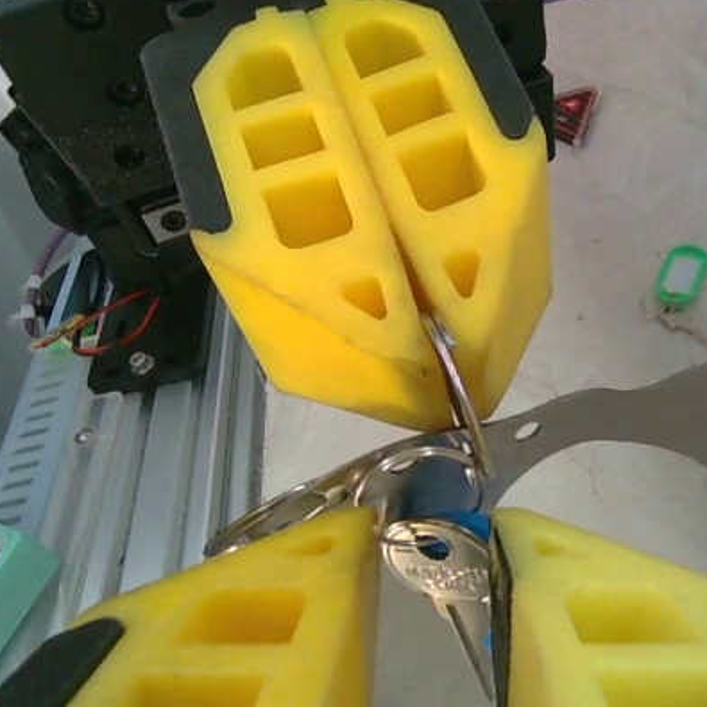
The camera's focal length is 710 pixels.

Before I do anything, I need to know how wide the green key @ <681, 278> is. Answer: Roughly 2.4 cm.
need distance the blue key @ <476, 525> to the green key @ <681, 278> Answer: Roughly 30.7 cm.
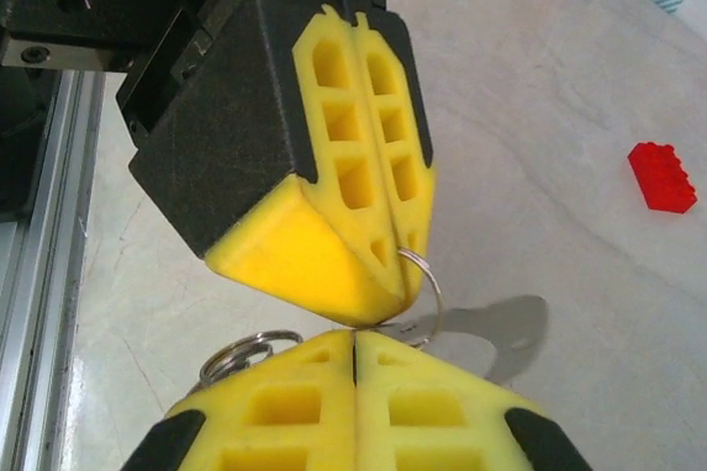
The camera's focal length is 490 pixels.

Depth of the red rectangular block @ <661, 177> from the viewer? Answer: Roughly 41.0 cm.
